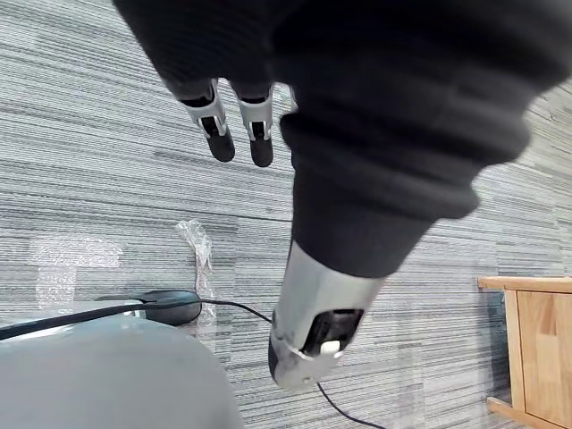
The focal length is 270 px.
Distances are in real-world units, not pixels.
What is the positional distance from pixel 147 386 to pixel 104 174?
519mm

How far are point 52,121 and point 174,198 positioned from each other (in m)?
0.26

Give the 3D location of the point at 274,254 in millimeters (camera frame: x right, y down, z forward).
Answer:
(-43, 76, 654)

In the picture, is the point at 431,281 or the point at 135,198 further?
the point at 431,281

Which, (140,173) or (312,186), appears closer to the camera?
(312,186)

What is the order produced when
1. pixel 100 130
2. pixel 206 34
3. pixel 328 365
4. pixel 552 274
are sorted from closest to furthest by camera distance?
pixel 206 34, pixel 328 365, pixel 100 130, pixel 552 274

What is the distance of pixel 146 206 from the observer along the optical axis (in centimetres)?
56.6

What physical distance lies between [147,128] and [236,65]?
61.5 centimetres

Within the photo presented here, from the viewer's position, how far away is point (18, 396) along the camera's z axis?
0.09m

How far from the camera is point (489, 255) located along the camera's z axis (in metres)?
0.93

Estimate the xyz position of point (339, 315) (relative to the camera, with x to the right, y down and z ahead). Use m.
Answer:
(0.013, 0.026, 0.075)

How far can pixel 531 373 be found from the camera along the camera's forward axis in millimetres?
788

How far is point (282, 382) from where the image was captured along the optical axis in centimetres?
10.1

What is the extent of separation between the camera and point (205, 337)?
1.882 feet

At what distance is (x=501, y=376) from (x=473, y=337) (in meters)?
0.18

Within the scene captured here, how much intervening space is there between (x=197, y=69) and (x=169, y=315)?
541 mm

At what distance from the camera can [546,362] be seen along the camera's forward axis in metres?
0.75

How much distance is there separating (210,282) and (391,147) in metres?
0.59

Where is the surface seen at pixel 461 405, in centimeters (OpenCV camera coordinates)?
(50.4, 54.4, 80.8)

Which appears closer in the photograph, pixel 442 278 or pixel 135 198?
pixel 135 198

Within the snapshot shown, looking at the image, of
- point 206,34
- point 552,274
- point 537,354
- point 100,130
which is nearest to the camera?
point 206,34

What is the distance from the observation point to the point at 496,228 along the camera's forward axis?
0.95m

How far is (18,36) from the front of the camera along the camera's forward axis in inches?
20.34
